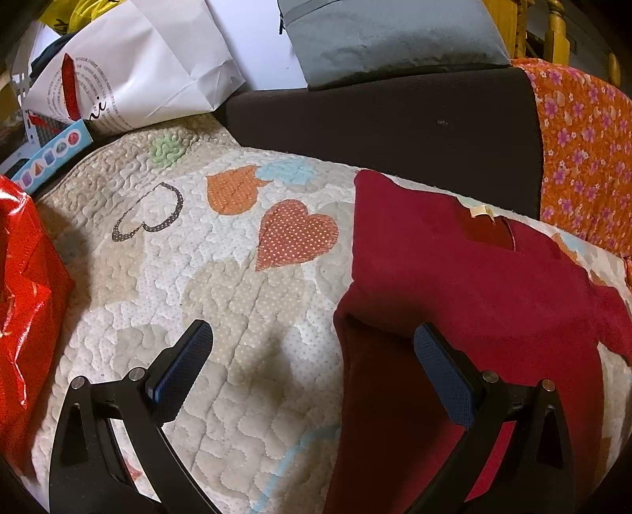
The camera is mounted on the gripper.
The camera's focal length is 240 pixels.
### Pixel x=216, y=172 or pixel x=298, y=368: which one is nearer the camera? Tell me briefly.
pixel x=298, y=368

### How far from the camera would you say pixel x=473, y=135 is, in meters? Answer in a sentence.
I'd estimate 0.284 m.

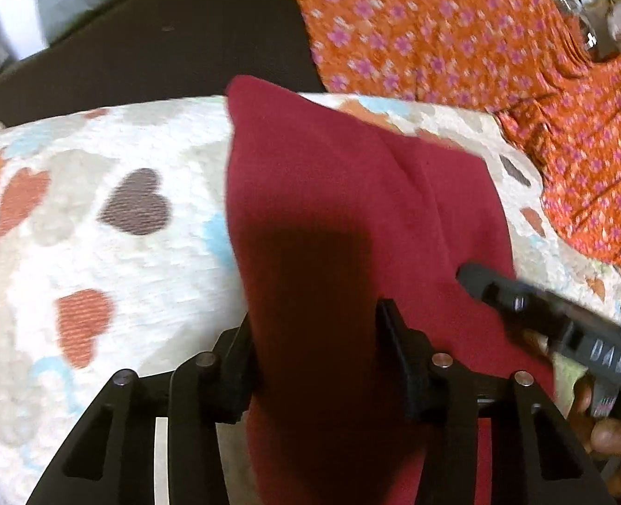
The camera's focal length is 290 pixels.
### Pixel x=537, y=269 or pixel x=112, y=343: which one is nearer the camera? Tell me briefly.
pixel x=112, y=343

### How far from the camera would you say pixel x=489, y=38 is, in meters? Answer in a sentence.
I'd estimate 0.346 m.

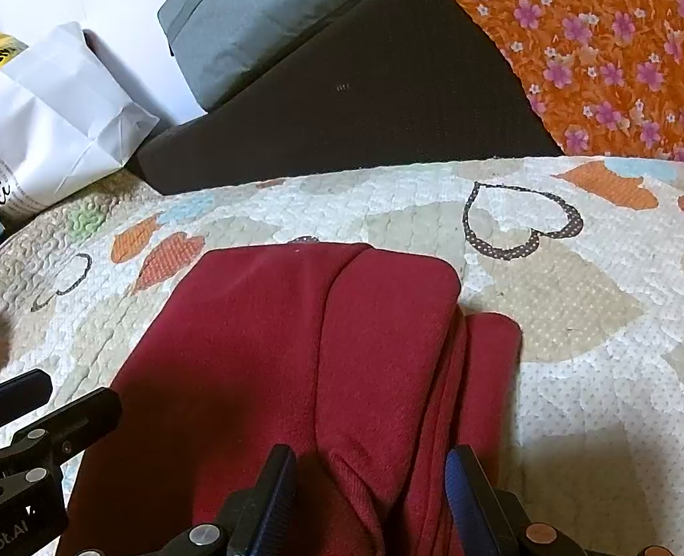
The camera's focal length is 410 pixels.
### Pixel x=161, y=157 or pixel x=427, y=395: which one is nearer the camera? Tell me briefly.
pixel x=427, y=395

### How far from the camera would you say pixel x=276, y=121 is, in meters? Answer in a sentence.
I'd estimate 0.524 m.

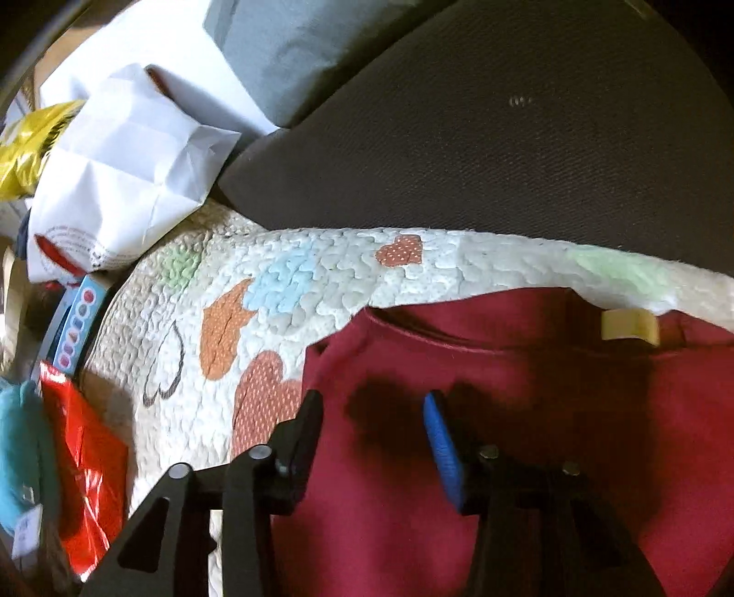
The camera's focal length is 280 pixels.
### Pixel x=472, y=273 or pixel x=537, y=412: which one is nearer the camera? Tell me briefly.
pixel x=537, y=412

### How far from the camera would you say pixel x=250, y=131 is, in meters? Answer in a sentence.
I'd estimate 0.369 m.

